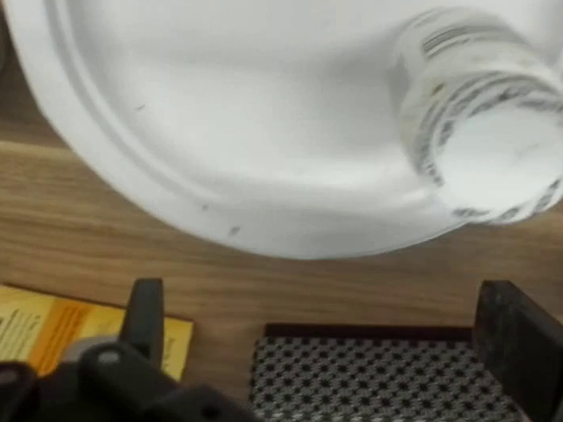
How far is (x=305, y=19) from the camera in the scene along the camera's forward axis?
22.4 centimetres

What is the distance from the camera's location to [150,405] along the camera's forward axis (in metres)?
0.090

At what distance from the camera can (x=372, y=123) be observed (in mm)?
246

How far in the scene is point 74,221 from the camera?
284 mm

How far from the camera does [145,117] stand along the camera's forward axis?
0.241 metres

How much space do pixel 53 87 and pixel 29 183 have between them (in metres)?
0.068

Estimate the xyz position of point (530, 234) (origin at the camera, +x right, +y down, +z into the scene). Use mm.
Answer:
(109, 11, 274)

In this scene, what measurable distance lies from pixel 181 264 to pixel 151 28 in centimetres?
12.2

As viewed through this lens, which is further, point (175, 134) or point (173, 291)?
point (173, 291)

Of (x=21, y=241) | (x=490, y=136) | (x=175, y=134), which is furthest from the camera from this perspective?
(x=21, y=241)

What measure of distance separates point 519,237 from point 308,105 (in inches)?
4.49

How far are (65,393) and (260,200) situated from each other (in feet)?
0.532

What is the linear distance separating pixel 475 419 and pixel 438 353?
1.47 inches

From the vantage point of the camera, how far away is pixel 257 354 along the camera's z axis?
0.951 ft

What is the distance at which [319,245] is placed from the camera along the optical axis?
0.863 ft

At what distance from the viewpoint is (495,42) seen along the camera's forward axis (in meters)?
0.179

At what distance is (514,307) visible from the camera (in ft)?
0.482

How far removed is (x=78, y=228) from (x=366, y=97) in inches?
6.06

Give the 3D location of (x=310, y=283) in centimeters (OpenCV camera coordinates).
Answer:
(1.4, 3.6, 29.7)

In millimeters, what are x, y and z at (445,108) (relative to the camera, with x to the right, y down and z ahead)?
(43, -27, 160)

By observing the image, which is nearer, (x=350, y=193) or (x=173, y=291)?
(x=350, y=193)

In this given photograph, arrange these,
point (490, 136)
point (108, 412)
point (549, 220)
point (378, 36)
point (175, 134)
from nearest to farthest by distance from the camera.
point (108, 412) → point (490, 136) → point (378, 36) → point (175, 134) → point (549, 220)
